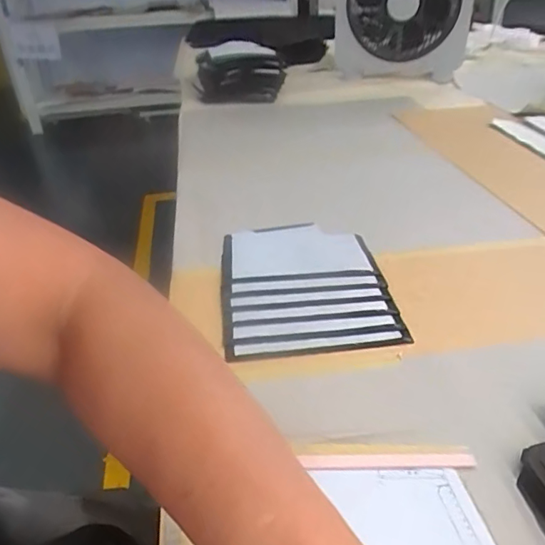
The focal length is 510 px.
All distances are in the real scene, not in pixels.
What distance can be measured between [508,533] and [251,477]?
0.20 meters

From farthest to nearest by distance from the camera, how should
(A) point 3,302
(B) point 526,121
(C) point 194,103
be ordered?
(C) point 194,103
(B) point 526,121
(A) point 3,302

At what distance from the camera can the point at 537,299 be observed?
0.57 metres

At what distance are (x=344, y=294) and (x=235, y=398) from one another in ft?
0.98

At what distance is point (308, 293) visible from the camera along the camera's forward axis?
1.711 ft

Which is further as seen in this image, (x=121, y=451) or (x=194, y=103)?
(x=194, y=103)

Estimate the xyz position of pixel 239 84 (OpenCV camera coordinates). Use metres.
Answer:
(-0.077, -0.436, 1.177)

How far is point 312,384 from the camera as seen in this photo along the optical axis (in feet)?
1.41

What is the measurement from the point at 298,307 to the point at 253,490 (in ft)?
1.00

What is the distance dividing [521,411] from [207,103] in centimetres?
101.8

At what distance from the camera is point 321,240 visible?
24.76 inches

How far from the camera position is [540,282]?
560 mm

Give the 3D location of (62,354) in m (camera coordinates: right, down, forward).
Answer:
(-0.107, 0.042, 0.259)

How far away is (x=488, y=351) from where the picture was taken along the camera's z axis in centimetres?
44.1

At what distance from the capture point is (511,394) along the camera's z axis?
1.319 ft

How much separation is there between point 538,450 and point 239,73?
3.434 feet

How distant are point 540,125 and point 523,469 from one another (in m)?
0.79

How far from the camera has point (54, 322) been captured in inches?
10.34

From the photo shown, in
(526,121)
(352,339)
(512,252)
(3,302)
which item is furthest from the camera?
(526,121)

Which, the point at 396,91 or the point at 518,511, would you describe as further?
the point at 396,91

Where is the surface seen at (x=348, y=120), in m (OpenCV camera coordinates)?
(0.163, -0.326, 1.087)

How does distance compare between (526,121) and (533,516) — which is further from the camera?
(526,121)

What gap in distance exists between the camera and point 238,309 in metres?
0.50
